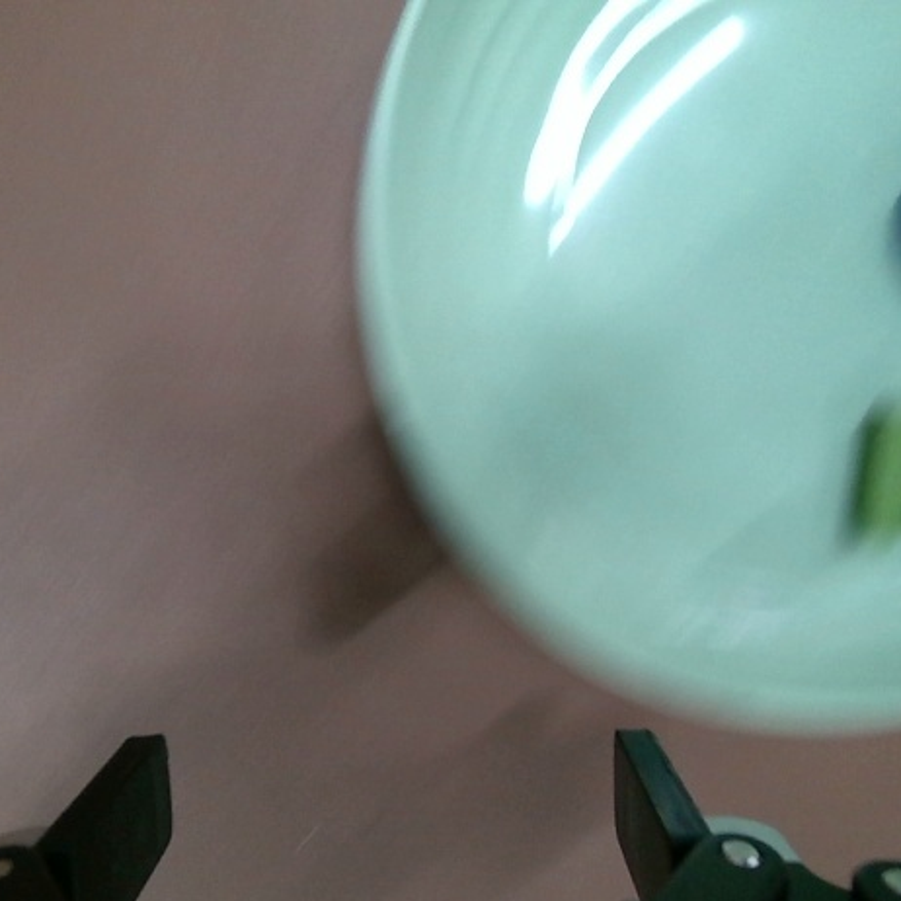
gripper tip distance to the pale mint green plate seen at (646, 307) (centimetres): 11.1
